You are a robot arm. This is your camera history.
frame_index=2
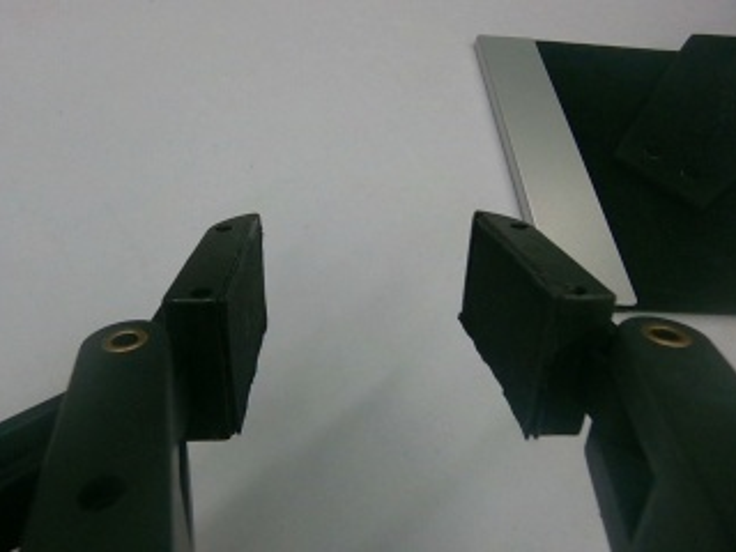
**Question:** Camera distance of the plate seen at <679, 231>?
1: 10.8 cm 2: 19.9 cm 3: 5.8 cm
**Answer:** 2

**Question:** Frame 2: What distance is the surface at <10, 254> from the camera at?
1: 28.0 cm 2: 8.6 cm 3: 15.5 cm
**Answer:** 3

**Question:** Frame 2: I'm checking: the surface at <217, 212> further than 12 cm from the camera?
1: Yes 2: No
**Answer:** 1

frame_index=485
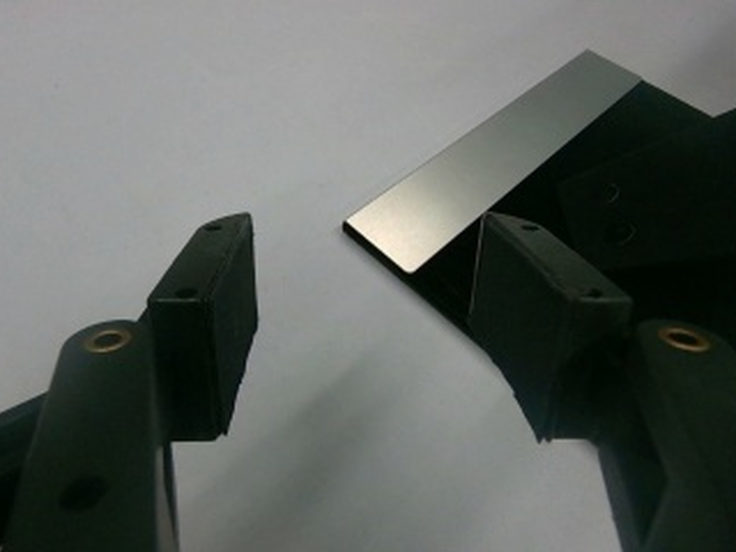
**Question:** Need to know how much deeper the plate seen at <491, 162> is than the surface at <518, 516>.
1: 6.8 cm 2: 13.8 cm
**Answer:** 1

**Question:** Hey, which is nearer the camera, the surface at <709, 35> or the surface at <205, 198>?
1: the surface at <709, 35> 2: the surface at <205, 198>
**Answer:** 2

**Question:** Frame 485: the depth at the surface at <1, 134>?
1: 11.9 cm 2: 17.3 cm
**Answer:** 2

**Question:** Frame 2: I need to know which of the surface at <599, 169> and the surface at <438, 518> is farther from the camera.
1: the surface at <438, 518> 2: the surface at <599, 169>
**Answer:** 2

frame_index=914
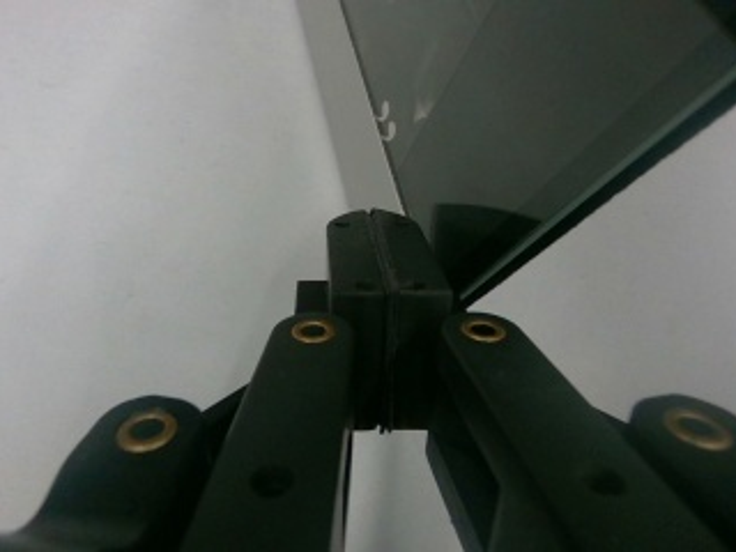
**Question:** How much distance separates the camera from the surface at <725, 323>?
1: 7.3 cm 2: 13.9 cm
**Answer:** 2

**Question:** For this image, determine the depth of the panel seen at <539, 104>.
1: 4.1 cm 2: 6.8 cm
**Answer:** 2

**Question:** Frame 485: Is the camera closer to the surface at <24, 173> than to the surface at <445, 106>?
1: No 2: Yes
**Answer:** 2

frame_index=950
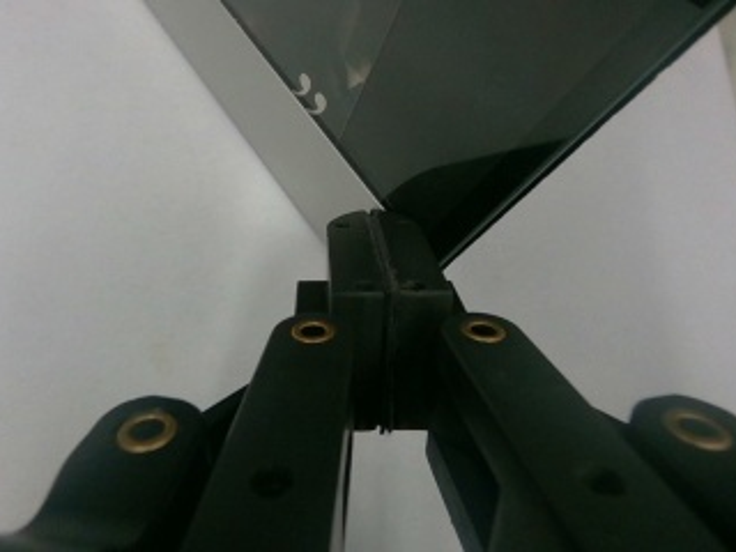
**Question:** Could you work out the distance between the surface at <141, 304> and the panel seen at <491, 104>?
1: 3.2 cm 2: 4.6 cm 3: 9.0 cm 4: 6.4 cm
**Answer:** 3

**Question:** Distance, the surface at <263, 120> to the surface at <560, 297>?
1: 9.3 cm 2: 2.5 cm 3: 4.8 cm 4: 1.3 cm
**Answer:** 1

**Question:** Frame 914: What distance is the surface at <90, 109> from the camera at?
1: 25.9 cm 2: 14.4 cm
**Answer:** 2

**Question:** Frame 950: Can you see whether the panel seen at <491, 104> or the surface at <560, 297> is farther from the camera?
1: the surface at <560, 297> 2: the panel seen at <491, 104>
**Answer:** 1

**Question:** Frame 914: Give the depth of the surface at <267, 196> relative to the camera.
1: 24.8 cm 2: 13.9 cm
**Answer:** 2

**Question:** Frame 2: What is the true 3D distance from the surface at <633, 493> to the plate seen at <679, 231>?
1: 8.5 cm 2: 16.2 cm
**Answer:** 2

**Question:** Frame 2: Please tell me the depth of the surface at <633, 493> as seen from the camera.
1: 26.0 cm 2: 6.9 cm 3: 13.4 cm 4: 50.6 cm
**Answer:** 2

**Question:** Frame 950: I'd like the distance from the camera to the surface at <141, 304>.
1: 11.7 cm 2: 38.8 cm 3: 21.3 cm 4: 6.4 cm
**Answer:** 1

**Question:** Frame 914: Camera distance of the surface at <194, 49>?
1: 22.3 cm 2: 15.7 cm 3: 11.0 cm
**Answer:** 2

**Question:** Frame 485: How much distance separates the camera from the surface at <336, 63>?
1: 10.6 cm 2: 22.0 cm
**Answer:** 2

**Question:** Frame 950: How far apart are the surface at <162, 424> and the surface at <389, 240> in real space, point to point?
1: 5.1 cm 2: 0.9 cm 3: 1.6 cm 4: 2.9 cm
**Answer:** 1

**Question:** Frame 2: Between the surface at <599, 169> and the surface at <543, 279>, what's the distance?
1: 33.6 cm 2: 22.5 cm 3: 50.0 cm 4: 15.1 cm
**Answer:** 4

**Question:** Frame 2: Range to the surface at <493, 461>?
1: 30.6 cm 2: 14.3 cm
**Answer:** 2

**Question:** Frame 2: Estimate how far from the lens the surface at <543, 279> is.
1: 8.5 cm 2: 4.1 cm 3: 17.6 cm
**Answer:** 1

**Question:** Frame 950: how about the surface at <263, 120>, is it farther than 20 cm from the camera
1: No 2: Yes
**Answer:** 1

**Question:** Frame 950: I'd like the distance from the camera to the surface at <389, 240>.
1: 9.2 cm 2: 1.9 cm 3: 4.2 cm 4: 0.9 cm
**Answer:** 1

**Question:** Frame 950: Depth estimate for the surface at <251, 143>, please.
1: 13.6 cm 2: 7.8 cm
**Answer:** 1

